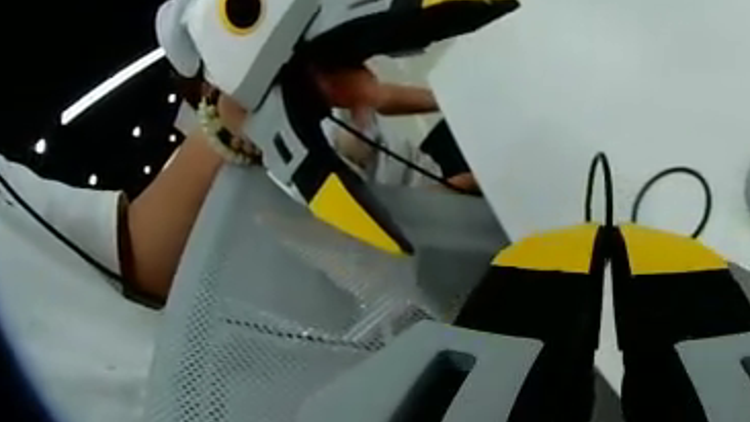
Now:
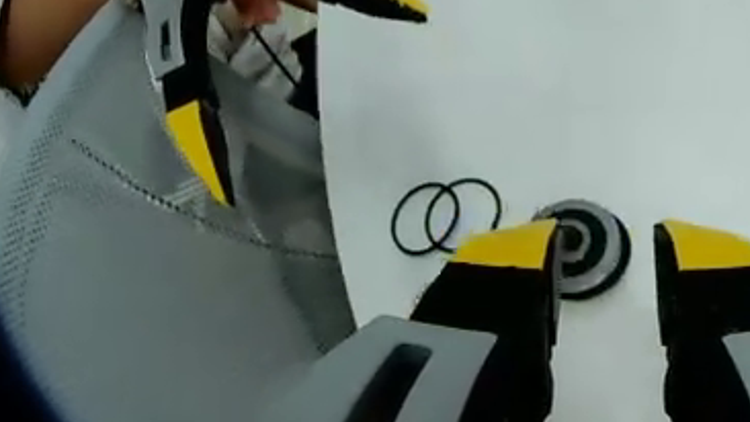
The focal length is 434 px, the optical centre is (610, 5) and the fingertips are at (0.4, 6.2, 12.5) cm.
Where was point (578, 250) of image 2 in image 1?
out of view
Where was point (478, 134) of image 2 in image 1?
[648, 128]
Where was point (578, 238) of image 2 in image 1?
out of view
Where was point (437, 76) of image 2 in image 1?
[578, 96]
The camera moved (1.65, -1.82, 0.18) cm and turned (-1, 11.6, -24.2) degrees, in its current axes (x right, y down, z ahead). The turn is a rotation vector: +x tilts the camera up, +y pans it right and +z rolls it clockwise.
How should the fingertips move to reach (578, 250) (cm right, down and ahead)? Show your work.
Match in image 1: out of view, so can't triangulate
Estimated depth ≈ 14.8 cm
Right of the camera ≈ -1.2 cm
Down from the camera ≈ 9.4 cm
Offset = (right, down, depth) − fingertips = (-1.2, 9.4, 14.8) − (0.4, 6.2, 12.5) = (-1.6, 3.2, 2.3) cm
Between the fingers? no
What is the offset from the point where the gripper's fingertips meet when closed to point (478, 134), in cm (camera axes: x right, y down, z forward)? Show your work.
Match in image 1: (648, 128)
Lens distortion: too large to triangulate
Estimated depth ≈ 23.4 cm
Right of the camera ≈ -7.6 cm
Down from the camera ≈ 7.4 cm
Offset = (right, down, depth) − fingertips = (-7.6, 7.4, 23.4) − (0.4, 6.2, 12.5) = (-8.0, 1.2, 10.9) cm
Between the fingers? no
